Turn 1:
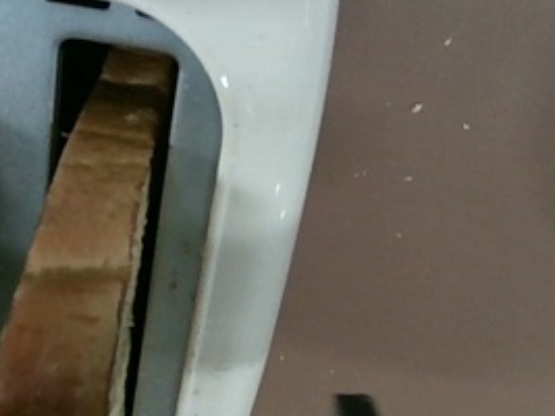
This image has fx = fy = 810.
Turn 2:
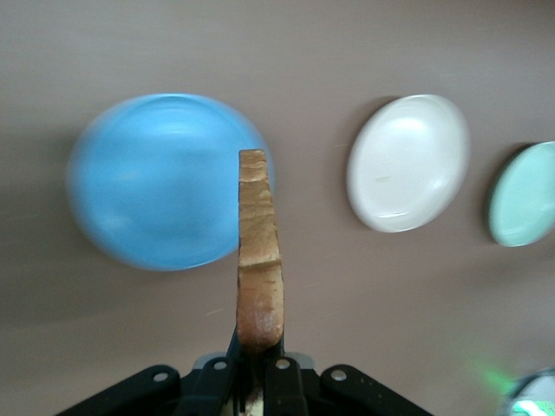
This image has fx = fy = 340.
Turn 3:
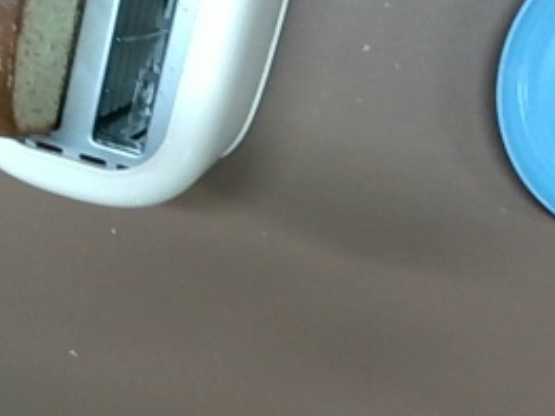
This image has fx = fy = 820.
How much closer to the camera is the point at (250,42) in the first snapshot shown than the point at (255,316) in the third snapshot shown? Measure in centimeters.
42.1 cm.

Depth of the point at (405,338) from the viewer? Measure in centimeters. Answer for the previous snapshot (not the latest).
About 65.1 cm.

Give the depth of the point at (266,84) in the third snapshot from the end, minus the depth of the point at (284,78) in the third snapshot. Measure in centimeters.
-37.0 cm.

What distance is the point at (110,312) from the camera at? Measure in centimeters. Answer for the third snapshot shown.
About 59.1 cm.

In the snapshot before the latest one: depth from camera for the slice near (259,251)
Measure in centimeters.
About 13.7 cm.

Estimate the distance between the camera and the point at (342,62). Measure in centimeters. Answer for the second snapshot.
About 42.0 cm.

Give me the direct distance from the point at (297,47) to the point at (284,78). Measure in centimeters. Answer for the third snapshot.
About 2.2 cm.

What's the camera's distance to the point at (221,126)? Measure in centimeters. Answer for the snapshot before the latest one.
About 37.6 cm.

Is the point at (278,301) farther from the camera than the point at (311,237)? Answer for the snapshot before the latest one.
Nope.

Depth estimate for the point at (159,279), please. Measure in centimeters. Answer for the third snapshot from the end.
About 18.7 cm.

